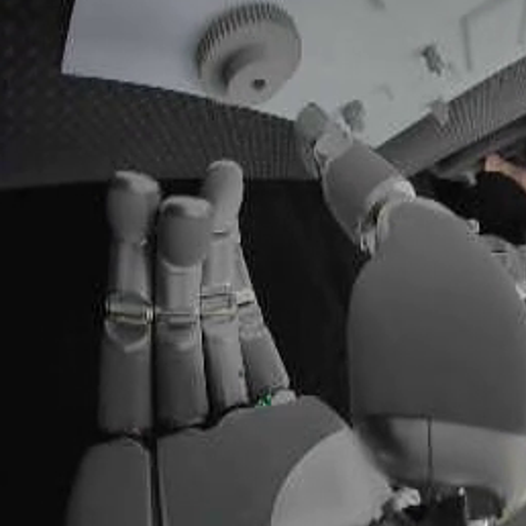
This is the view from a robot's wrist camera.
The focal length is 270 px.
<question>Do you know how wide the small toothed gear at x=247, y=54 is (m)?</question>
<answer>0.054</answer>
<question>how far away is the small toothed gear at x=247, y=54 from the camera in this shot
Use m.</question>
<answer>0.126</answer>
